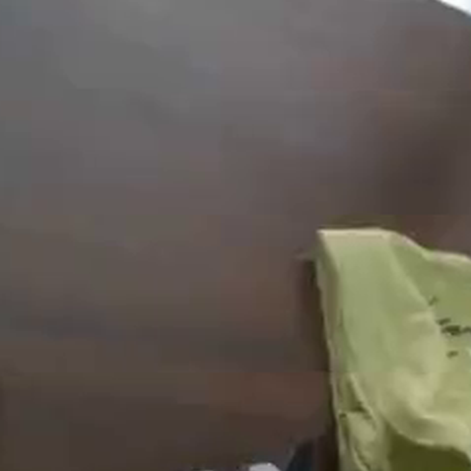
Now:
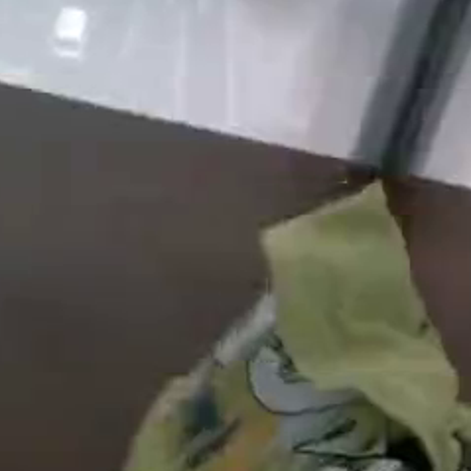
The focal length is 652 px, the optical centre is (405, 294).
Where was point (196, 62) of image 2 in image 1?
out of view
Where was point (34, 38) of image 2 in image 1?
out of view
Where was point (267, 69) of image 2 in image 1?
out of view
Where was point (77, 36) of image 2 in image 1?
out of view
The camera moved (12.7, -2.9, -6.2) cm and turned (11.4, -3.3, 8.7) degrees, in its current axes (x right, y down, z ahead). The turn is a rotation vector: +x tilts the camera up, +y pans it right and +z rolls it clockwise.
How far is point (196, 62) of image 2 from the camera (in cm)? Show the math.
Same point in image 1: out of view, so can't triangulate
Depth ≈ 71.4 cm
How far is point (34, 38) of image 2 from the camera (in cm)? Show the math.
Same point in image 1: out of view, so can't triangulate
Depth ≈ 66.5 cm
